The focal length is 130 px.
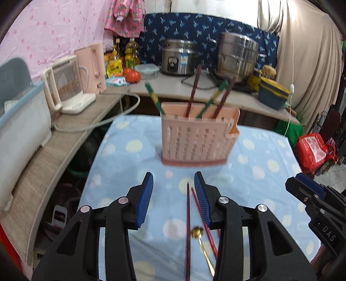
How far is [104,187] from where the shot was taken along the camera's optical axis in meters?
0.275

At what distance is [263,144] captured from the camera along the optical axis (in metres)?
0.415

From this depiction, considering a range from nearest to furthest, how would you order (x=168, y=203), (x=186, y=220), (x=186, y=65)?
(x=186, y=220) → (x=168, y=203) → (x=186, y=65)

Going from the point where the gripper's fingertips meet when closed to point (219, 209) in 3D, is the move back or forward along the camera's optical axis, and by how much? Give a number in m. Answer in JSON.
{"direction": "back", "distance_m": 0.060}

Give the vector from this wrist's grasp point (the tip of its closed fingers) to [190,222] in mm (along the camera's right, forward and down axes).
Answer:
(34, 100, 132)

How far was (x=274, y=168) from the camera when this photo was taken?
32.9 cm

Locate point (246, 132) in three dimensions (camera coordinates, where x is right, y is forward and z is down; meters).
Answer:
(0.284, 0.461, -0.029)

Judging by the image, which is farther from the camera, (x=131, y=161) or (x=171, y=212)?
(x=131, y=161)

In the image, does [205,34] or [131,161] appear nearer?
[131,161]

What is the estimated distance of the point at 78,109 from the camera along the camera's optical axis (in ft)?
1.255

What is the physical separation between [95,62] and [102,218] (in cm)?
58.6

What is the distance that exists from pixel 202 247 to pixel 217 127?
0.244 meters

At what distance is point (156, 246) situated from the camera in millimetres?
189

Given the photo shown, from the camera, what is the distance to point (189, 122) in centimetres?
25.1

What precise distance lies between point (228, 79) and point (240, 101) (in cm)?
19.5

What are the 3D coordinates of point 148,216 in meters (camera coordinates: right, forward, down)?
(-0.050, 0.237, 0.157)

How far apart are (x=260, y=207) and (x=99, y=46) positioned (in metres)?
0.622

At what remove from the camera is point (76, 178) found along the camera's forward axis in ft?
1.469

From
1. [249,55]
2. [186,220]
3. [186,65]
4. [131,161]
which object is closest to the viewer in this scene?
[186,220]

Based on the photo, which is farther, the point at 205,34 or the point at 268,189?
the point at 205,34

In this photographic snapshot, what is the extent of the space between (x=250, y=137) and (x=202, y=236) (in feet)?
1.264

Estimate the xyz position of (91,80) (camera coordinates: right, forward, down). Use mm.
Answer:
(-361, 464, -264)

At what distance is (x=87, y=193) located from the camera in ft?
0.851

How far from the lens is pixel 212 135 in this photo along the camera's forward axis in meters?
0.274

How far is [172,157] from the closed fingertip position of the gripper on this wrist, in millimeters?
192

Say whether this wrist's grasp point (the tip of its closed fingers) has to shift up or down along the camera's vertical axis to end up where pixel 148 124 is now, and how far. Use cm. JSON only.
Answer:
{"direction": "up", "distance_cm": 9.0}

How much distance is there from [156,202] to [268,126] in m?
0.896
